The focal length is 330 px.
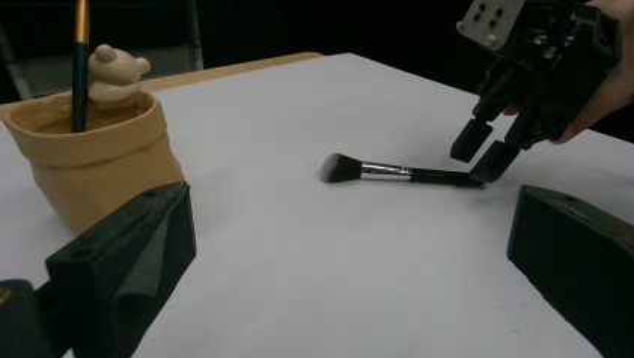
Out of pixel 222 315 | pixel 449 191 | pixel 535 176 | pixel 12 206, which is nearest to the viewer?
pixel 222 315

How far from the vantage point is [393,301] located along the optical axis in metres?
0.196

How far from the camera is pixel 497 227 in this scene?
0.860ft

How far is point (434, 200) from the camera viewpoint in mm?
284

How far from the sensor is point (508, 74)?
26.4cm

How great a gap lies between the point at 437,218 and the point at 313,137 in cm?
15.6

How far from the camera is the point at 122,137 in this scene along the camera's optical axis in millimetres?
184

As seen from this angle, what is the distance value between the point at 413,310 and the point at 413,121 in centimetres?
28.1

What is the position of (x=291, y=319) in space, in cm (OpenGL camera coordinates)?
(-1.4, -7.8, -18.0)

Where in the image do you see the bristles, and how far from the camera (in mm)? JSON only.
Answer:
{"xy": [338, 166], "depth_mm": 284}

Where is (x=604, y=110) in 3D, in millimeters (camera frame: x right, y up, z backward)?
(204, 49, -230)

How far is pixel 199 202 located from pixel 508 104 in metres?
0.266

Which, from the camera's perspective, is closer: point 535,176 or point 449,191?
point 449,191

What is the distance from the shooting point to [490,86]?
28.3 cm

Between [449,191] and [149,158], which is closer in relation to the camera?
[149,158]

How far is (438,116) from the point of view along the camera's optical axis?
1.444 feet

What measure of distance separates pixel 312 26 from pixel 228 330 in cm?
150.7

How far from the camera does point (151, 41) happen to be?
1.556 m
